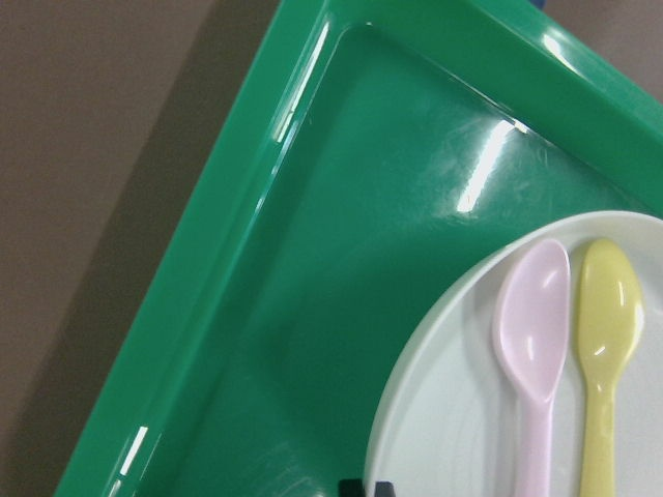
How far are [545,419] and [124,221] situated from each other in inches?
6.40

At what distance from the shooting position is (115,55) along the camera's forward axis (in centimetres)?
16.9

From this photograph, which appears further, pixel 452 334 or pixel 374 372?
pixel 374 372

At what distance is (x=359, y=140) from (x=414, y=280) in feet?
0.189

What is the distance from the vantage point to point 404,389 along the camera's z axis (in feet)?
0.515

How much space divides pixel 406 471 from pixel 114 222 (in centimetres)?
12.7

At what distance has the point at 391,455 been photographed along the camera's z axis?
157 mm

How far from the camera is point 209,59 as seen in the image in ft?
0.587

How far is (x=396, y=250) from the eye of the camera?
19.5 centimetres

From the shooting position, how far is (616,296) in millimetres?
184

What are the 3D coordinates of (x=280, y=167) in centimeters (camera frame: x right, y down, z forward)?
(-3.4, -2.9, 18.1)

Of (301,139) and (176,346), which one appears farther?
(301,139)

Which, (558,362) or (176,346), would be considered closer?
(176,346)

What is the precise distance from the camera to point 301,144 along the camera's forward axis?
7.18 inches

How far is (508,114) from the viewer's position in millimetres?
207

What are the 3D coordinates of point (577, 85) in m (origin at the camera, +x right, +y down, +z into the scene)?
(0.073, -0.059, 0.183)

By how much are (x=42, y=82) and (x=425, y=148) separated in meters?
0.132

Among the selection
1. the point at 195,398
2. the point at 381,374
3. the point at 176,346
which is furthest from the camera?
the point at 381,374

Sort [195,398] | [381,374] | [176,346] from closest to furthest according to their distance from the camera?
[176,346]
[195,398]
[381,374]

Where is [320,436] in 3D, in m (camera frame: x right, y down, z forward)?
(-0.021, 0.070, 0.190)

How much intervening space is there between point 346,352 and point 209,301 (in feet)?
0.175

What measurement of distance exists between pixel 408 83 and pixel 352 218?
0.056 meters

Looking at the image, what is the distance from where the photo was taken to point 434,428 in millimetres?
166
